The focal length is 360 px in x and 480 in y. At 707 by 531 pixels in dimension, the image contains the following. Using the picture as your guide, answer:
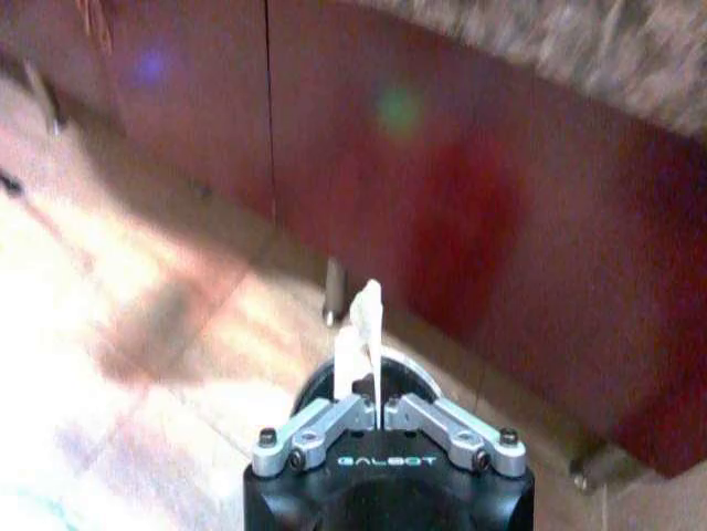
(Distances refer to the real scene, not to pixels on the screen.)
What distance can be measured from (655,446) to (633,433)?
0.031m

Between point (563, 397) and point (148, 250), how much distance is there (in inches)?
37.96

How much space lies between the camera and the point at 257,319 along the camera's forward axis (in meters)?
0.861

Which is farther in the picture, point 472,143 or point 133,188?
point 133,188

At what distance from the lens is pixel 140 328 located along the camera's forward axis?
0.809 meters

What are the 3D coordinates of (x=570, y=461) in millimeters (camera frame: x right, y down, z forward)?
(464, 305, 772)

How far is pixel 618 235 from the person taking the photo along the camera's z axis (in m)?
0.423

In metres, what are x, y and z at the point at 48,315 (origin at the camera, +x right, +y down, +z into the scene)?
(-0.690, 0.069, 0.794)

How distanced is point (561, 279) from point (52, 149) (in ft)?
4.439

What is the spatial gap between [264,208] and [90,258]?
0.499 meters

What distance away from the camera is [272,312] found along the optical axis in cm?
87.6

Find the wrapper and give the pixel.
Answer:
[367, 331]

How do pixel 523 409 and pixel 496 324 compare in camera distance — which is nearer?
pixel 496 324

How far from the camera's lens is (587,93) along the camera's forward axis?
35.4 cm

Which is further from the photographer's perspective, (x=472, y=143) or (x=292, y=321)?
(x=292, y=321)

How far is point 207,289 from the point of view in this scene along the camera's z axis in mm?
886

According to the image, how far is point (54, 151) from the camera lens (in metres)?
1.064

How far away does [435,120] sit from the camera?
457 mm
